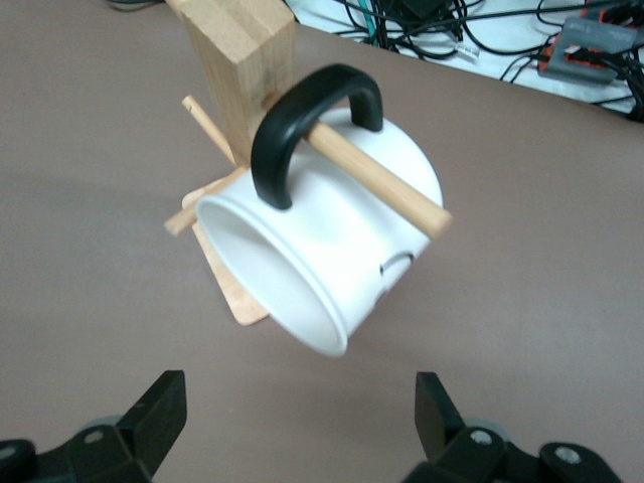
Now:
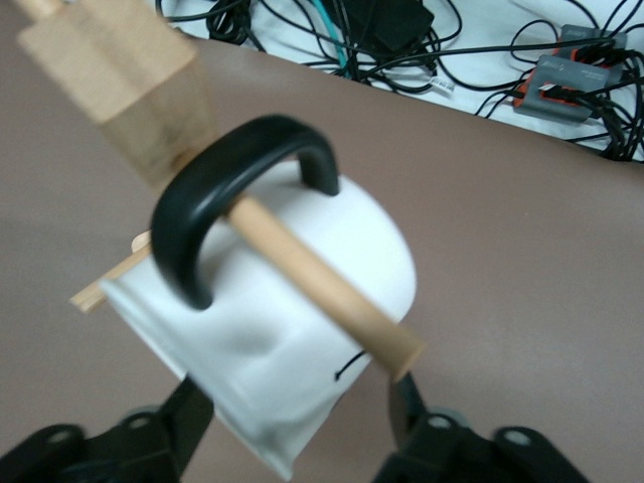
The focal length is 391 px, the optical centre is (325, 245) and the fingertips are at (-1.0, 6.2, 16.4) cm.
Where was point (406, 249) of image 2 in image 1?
[434, 174]
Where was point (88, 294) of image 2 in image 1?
[178, 219]
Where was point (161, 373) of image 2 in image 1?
[213, 317]
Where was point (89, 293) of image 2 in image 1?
[179, 218]
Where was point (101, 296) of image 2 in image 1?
[189, 219]
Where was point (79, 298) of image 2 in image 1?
[171, 223]
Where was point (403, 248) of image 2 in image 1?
[430, 175]
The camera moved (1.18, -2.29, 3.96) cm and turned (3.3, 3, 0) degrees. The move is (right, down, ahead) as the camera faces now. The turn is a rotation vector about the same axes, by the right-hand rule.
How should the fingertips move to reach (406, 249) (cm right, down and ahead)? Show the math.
Match in image 1: (434, 174)
Lens distortion: small
Without the rotation = (434, 174) rotated by (-3.3, -3, 0) degrees = (411, 198)
Disparity in y = 198 - 249 = -51 px
Pixels from centre = 198 - 245 = -47 px
Depth = (focal length * move down - pixels from centre * move ahead) / disparity = (391 * (-2.29) - (-47) * 3.96) / (-51) = (-895.39 - (-186.12)) / (-51) = -709.27 / (-51) = 13.9 cm
Right of the camera = (x - centre x) * depth / focal length = (406 - 325) * 13.9 / 391 = 2.9 cm
Down from the camera = (y - centre y) * depth / focal length = (249 - 245) * 13.9 / 391 = 0.1 cm
Offset = (right, down, depth) - fingertips = (2.9, 0.1, 13.9) - (-1.0, 6.2, 16.4) = (3.9, -6.1, -2.5) cm
Would closing now pinch that exact spot? no
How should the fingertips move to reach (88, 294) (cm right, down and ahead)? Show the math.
Match in image 1: (178, 219)
Lens distortion: small
Without the rotation = (178, 219) rotated by (-3.3, -3, 0) degrees = (154, 241)
Disparity in x = 154 - 88 = 66 px
Pixels from centre = 154 - 325 = -171 px
Depth = (focal length * move right - pixels from centre * move ahead) / disparity = (391 * 1.18 - (-171) * 3.96) / 66 = (461.38 - (-677.16)) / 66 = 1138.54 / 66 = 17.3 cm
Right of the camera = (x - centre x) * depth / focal length = (88 - 325) * 17.3 / 391 = -10.5 cm
Down from the camera = (y - centre y) * depth / focal length = (294 - 245) * 17.3 / 391 = 2.2 cm
Offset = (right, down, depth) - fingertips = (-10.5, 2.2, 17.3) - (-1.0, 6.2, 16.4) = (-9.5, -4.0, 0.9) cm
Would closing now pinch that exact spot? no
